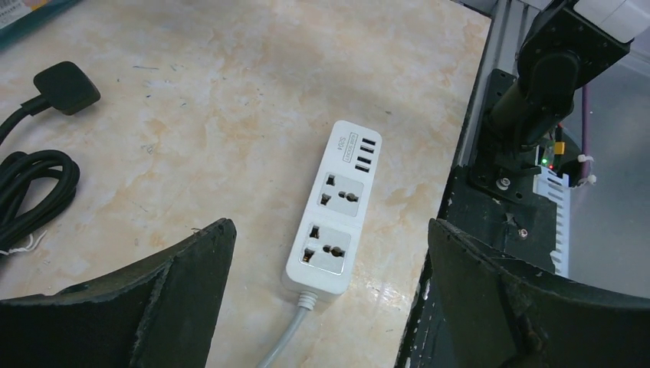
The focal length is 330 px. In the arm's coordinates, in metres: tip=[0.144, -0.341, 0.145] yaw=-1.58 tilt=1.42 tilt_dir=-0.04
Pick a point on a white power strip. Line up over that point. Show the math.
White power strip: pixel (316, 274)
Spot straight below the gripper: (306, 284)
Error right in the image ≈ 0.008 m
Error up in the image ≈ 0.008 m
Image right, in the arm's axes = (cos(yaw), sin(yaw)) = (cos(-1.58), sin(-1.58)) = (-0.009, -1.000)
Image up, in the arm's axes = (-sin(yaw), cos(yaw)) = (1.000, -0.009)
Move = error right × image right + error up × image up = 0.008 × (-0.009, -1.000) + 0.008 × (1.000, -0.009) = (0.008, -0.008) m
Goal = tip + move = (0.144, -0.341) + (0.008, -0.008) = (0.152, -0.349) m
Distance to move = √(0.008² + (-0.008)²) = 0.011 m
Lined up before the move (within 0.02 m)? 0.011 < 0.02, so yes
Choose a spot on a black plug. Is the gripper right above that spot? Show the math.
Black plug: pixel (68, 91)
Spot straight below the gripper: (306, 284)
Error right in the image ≈ -0.203 m
Error up in the image ≈ 0.143 m
Image right, in the arm's axes = (cos(yaw), sin(yaw)) = (cos(-1.58), sin(-1.58)) = (-0.009, -1.000)
Image up, in the arm's axes = (-sin(yaw), cos(yaw)) = (1.000, -0.009)
Move = error right × image right + error up × image up = -0.203 × (-0.009, -1.000) + 0.143 × (1.000, -0.009) = (0.145, 0.202) m
Goal = tip + move = (0.144, -0.341) + (0.145, 0.202) = (0.289, -0.139) m
Distance to move = √(0.145² + 0.202²) = 0.249 m
Lined up (within 0.02 m)? 0.249 ≥ 0.02, so no
